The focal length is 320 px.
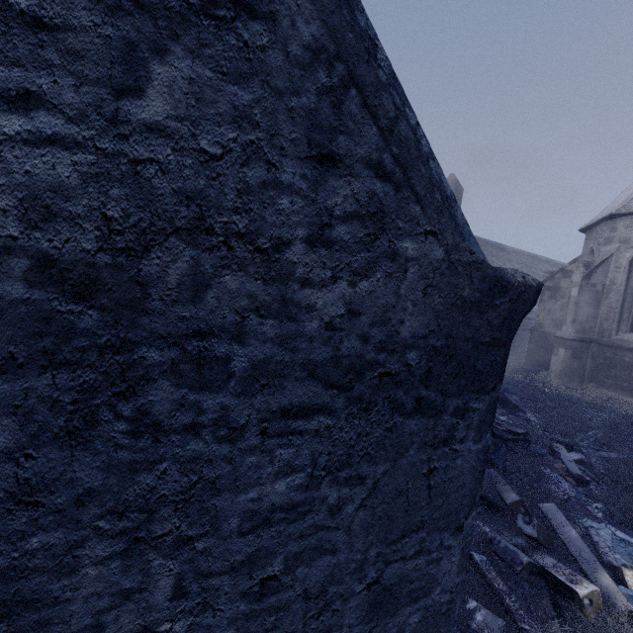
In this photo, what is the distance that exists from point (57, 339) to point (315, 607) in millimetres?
1675

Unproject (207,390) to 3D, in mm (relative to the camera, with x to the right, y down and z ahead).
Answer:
(-418, 282, 1211)

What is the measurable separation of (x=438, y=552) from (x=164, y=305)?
2037 mm

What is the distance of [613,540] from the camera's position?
4496mm

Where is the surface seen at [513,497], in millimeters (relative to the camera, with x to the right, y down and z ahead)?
(2659, 2433, 4266)

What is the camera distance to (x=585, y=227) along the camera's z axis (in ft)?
49.5

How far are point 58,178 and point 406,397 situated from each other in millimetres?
1628

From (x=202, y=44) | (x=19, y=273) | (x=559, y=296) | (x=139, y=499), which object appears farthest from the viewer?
(x=559, y=296)

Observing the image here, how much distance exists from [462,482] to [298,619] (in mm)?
1125

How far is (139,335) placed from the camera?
1090mm

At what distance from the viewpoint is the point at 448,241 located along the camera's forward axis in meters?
1.58

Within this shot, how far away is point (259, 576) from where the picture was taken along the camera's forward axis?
1423 millimetres

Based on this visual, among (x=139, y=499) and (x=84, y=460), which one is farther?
(x=139, y=499)

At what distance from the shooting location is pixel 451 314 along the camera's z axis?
1.65m

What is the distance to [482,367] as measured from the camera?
181 centimetres

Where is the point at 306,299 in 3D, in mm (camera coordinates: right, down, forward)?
(-43, -72, 1314)

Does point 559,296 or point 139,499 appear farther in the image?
point 559,296

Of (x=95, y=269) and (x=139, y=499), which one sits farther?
(x=139, y=499)

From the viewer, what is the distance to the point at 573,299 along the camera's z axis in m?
13.3

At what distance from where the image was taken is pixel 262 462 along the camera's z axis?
135cm

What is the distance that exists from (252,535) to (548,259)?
40096 mm

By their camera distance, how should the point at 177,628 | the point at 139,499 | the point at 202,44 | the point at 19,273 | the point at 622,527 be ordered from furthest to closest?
the point at 622,527
the point at 177,628
the point at 139,499
the point at 202,44
the point at 19,273

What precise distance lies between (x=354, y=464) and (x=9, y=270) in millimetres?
1519
